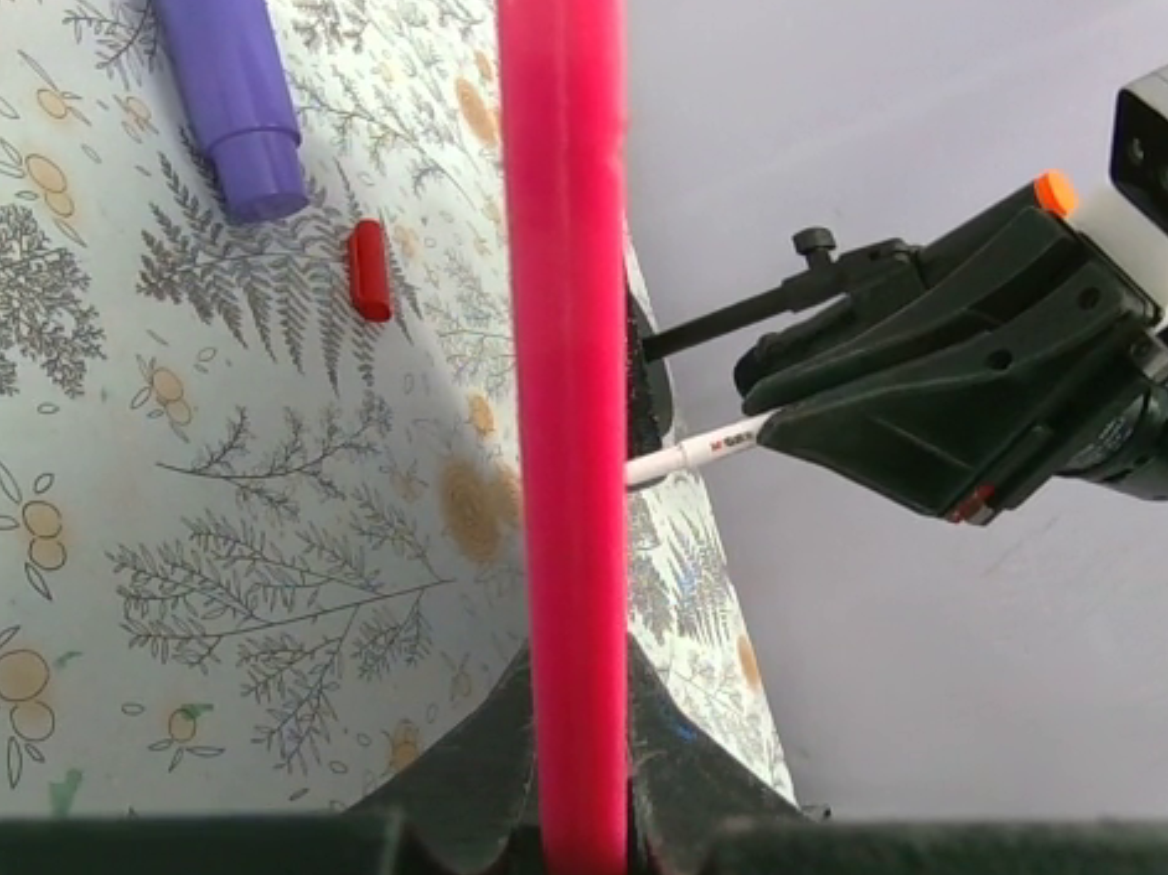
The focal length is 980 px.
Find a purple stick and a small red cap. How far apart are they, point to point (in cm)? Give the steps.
Purple stick: pixel (212, 11), depth ~ 29.5 cm
Small red cap: pixel (365, 246), depth ~ 37.1 cm
Difference across the image ~ 5.8 cm
Depth difference = 37.1 - 29.5 = 7.6 cm
Distance = sqrt(difference across the image**2 + depth difference**2) = sqrt(5.8**2 + 7.6**2) = 9.6 cm
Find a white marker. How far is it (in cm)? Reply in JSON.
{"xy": [725, 439], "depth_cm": 33.8}
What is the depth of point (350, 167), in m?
0.393
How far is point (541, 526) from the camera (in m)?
0.063
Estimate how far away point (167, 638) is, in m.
0.240
